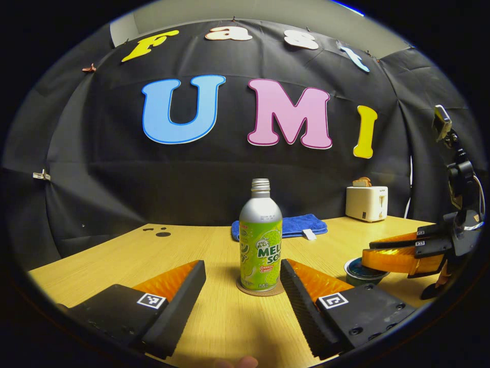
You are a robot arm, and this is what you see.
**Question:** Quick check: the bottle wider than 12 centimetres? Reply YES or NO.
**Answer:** NO

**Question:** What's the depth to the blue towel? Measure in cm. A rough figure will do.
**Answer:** 57

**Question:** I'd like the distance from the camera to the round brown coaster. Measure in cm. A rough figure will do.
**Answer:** 21

